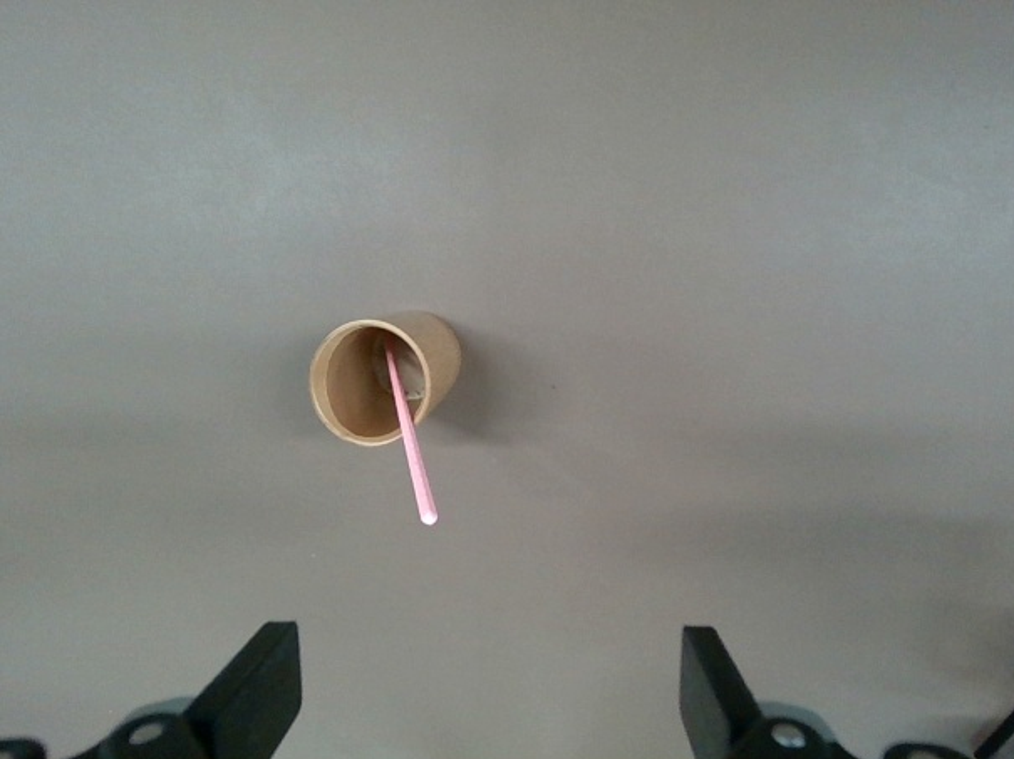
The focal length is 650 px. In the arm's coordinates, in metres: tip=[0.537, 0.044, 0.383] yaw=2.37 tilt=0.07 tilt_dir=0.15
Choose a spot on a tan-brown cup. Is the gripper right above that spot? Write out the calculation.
Tan-brown cup: pixel (347, 386)
Going straight down, the gripper lands at: (542, 397)
Offset right in the picture ≈ -0.136 m
Offset up in the picture ≈ 0.022 m
Picture right, in the arm's axes = (cos(yaw), sin(yaw)) = (cos(2.37), sin(2.37)) = (-0.717, 0.697)
Picture up, in the arm's axes = (-sin(yaw), cos(yaw)) = (-0.697, -0.717)
Move = offset right × picture right + offset up × picture up = -0.136 × (-0.717, 0.697) + 0.022 × (-0.697, -0.717) = (0.082, -0.111) m
Goal = tip + move = (0.537, 0.044) + (0.082, -0.111) = (0.619, -0.067) m
Distance to move = √(0.082² + (-0.111)²) = 0.138 m
Lined up (within 0.02 m)? 0.138 ≥ 0.02, so no
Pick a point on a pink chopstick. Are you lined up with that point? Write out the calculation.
Pink chopstick: pixel (419, 476)
Going straight down, the gripper lands at: (542, 397)
Offset right in the picture ≈ -0.069 m
Offset up in the picture ≈ -0.021 m
Picture right, in the arm's axes = (cos(yaw), sin(yaw)) = (cos(2.37), sin(2.37)) = (-0.717, 0.697)
Picture up, in the arm's axes = (-sin(yaw), cos(yaw)) = (-0.697, -0.717)
Move = offset right × picture right + offset up × picture up = -0.069 × (-0.717, 0.697) + (-0.021) × (-0.697, -0.717) = (0.064, -0.033) m
Goal = tip + move = (0.537, 0.044) + (0.064, -0.033) = (0.601, 0.011) m
Distance to move = √(0.064² + (-0.033)²) = 0.072 m
Lined up (within 0.02 m)? 0.072 ≥ 0.02, so no
